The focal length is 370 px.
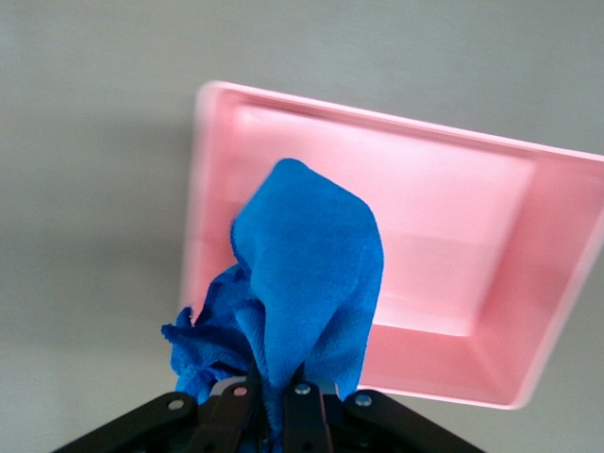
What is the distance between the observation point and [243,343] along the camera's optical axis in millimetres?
156

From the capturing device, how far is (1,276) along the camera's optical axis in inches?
15.89

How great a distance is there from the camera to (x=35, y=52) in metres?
0.331

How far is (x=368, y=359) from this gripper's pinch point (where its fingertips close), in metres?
0.236

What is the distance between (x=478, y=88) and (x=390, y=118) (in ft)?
0.420

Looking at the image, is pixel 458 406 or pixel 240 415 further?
pixel 458 406

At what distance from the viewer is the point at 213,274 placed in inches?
14.40

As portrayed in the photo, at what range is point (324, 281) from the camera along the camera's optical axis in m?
0.145

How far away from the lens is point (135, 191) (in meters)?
0.374

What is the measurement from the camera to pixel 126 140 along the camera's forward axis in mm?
357

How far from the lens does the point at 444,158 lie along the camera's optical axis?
0.364 meters

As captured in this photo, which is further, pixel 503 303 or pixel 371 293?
pixel 503 303

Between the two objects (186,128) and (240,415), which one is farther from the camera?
(186,128)

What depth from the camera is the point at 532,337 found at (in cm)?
34.5

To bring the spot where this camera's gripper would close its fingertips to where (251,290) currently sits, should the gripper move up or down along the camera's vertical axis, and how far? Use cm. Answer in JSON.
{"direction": "up", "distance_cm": 3.1}

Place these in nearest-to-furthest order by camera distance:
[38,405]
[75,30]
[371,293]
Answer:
1. [371,293]
2. [75,30]
3. [38,405]

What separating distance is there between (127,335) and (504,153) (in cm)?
46.0

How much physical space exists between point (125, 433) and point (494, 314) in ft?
1.304

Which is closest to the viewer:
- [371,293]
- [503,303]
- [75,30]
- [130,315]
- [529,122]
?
[371,293]

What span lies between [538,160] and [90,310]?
50.9 cm

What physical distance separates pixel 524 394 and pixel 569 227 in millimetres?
164

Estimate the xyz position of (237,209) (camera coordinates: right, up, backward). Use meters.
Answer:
(-0.069, 0.019, -0.378)

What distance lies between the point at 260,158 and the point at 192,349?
237mm

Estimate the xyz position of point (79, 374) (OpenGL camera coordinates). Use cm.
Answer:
(-27.8, -18.1, -44.8)

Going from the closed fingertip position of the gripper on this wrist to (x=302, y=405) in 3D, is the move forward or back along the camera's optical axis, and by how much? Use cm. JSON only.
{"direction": "back", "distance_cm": 5.6}

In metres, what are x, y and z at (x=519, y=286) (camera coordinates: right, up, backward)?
(0.219, -0.060, -0.369)

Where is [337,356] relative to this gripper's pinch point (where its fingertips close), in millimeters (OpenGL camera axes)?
(24, 9, 20)
